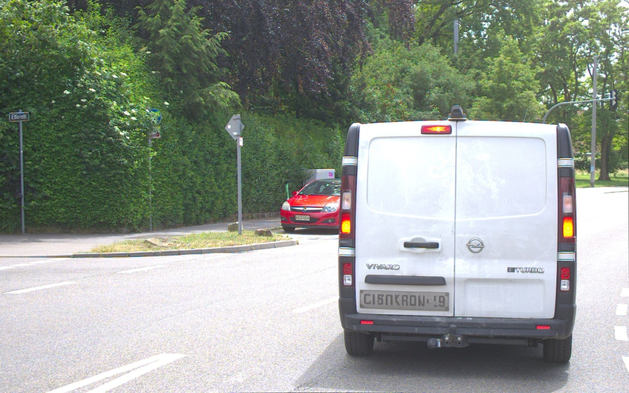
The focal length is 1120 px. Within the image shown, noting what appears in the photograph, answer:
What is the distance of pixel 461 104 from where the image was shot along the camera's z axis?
49.3 metres

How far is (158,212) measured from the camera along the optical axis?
1098 inches

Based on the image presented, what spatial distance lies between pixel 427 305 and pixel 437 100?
39957 millimetres

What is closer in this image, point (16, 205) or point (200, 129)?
point (16, 205)

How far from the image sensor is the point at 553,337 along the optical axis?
322 inches

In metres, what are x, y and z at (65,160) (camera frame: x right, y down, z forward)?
(-5.79, -0.74, 26.31)

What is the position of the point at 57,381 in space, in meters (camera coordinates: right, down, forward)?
(-1.87, 1.38, 8.24)

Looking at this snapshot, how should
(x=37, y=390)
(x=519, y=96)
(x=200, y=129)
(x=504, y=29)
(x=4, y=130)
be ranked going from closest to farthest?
(x=37, y=390) < (x=4, y=130) < (x=200, y=129) < (x=519, y=96) < (x=504, y=29)

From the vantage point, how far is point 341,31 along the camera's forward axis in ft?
128

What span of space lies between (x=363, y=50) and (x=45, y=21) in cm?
1840

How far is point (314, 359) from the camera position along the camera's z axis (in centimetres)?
926

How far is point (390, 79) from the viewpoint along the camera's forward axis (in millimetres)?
45659

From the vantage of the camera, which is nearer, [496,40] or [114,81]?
[114,81]

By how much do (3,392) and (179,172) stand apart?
21278mm

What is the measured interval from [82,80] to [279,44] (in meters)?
7.50

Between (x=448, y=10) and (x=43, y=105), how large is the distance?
4479cm

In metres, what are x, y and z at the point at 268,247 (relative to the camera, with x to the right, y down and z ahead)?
(-0.92, 1.14, 23.46)

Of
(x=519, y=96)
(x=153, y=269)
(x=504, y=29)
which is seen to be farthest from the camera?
(x=504, y=29)

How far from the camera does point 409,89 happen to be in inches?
1897

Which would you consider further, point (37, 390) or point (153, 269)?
point (153, 269)

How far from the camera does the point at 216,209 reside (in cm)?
3087

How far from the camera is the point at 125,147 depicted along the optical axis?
87.7ft

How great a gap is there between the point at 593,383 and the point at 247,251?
14958mm
